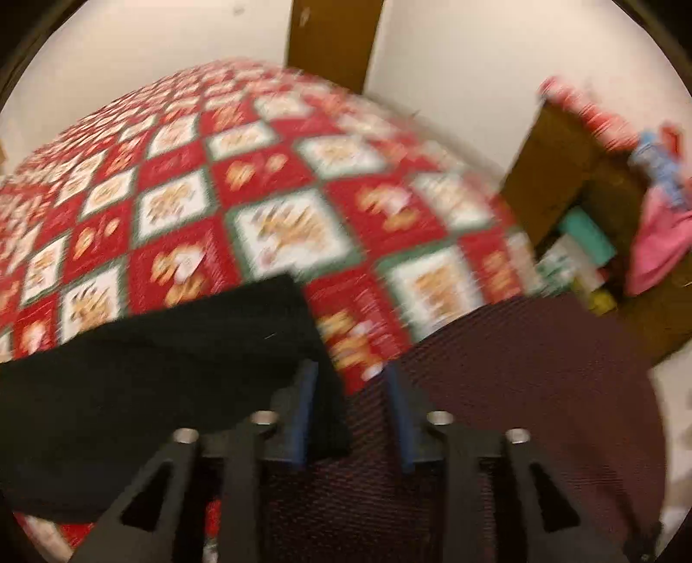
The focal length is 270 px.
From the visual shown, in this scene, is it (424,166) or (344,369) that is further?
(424,166)

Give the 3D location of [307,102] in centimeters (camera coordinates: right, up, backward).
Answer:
(-7.5, 35.6, -38.6)

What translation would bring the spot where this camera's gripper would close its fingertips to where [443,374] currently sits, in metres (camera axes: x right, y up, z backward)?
(0.054, -0.008, -0.016)

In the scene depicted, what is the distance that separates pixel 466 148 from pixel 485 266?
6.850ft

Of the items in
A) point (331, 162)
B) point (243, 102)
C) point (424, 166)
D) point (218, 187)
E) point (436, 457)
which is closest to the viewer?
point (436, 457)

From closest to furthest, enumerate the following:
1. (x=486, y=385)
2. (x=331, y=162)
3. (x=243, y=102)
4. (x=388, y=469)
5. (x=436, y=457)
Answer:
(x=436, y=457) → (x=388, y=469) → (x=486, y=385) → (x=331, y=162) → (x=243, y=102)

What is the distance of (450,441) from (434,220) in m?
0.221

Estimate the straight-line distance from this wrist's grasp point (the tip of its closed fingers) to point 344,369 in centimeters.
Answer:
3.4

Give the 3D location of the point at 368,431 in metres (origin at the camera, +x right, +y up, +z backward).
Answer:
(0.010, -0.069, -0.126)

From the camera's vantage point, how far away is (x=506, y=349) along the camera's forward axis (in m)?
0.158

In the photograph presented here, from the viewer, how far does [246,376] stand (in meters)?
0.145

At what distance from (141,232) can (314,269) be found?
0.570 feet

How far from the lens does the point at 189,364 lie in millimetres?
139

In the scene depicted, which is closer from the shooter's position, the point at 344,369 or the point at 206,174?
the point at 344,369

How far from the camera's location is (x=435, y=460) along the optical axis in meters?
0.064

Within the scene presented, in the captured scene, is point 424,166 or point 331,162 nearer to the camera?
point 331,162

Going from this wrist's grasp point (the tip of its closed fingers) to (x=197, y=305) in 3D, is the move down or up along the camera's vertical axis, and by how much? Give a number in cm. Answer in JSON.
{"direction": "up", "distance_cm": 3.1}

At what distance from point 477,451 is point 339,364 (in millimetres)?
110

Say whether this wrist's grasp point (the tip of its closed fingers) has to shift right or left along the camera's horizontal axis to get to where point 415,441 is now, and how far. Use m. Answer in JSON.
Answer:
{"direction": "right", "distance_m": 0.020}

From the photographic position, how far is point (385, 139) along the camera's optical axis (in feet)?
1.074

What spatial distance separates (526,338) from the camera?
6.49 inches

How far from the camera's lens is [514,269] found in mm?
248

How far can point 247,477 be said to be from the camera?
0.174 ft

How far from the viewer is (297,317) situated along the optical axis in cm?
16.7

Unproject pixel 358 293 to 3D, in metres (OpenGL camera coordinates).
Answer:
(0.007, 0.003, -0.192)

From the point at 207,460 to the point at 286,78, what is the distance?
2.642ft

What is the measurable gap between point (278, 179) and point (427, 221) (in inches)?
5.96
